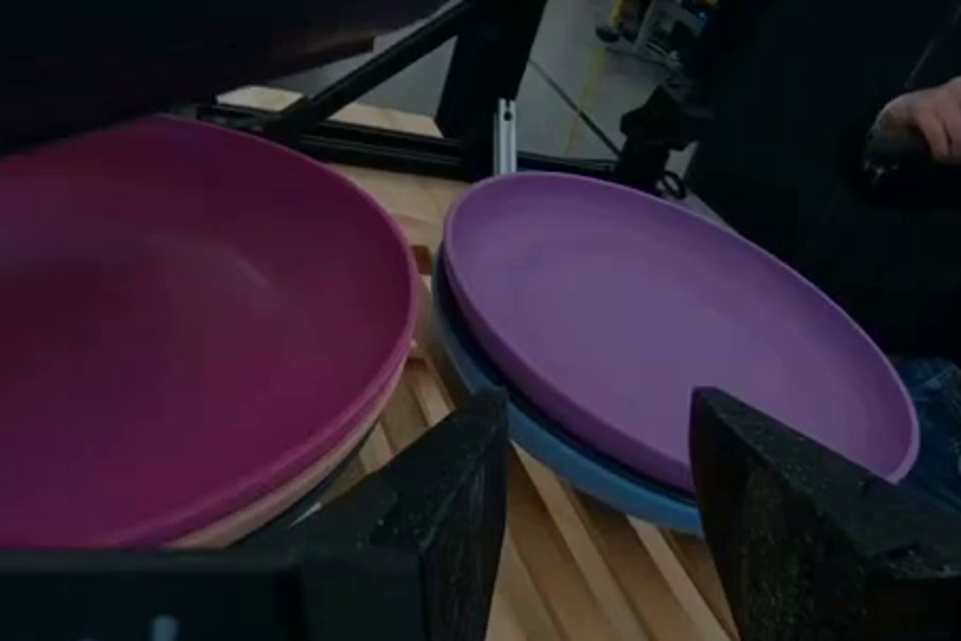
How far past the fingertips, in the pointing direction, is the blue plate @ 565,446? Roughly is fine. about 7 centimeters
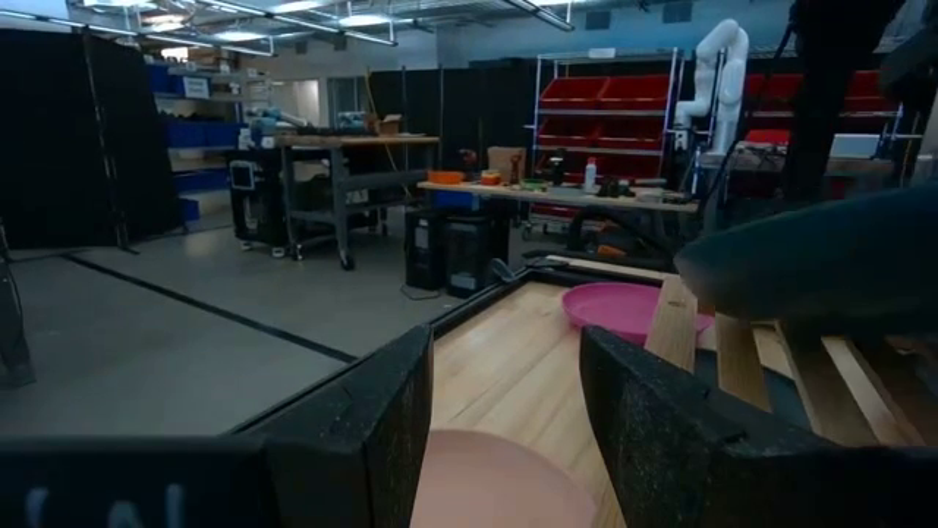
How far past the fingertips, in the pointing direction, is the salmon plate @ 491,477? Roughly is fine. about 18 centimeters
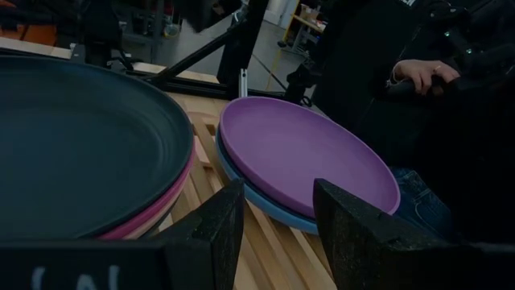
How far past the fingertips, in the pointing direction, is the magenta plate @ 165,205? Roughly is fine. about 3 centimeters
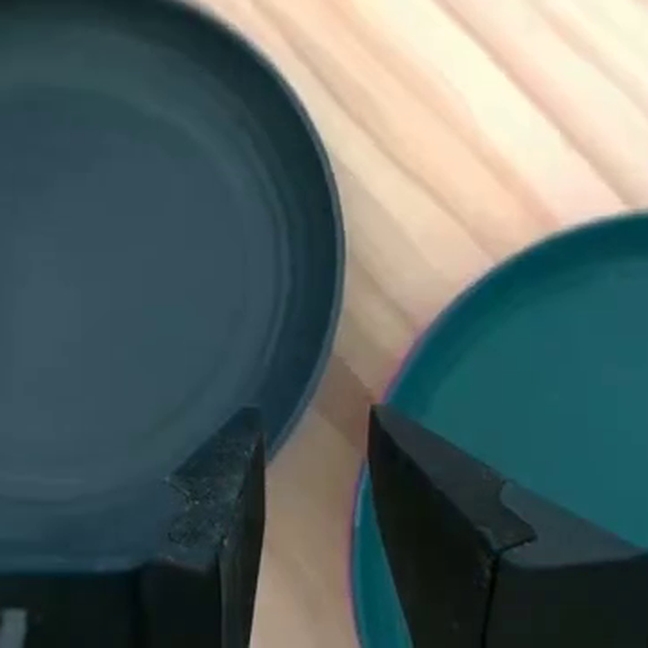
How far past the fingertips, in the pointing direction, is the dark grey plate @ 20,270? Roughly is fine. about 10 centimeters
